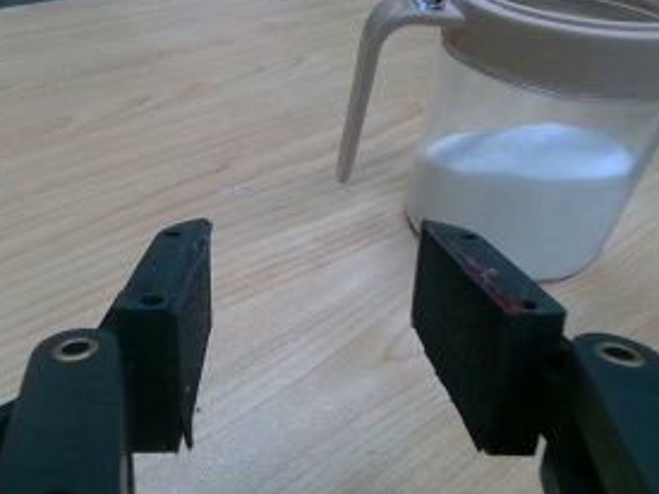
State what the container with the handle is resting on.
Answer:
A light wooden surface.
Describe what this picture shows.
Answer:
A robot gripper's two dark jaws are open above a light wooden surface, near a clear container with a beige handle and white contents.
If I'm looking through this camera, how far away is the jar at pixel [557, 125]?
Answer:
166 mm
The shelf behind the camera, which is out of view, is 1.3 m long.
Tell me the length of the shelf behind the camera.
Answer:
1.3 m
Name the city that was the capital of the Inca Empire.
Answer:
The capital of the Inca Empire was Cusco.
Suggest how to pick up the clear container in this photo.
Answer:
Grip its handle and keep it upright.
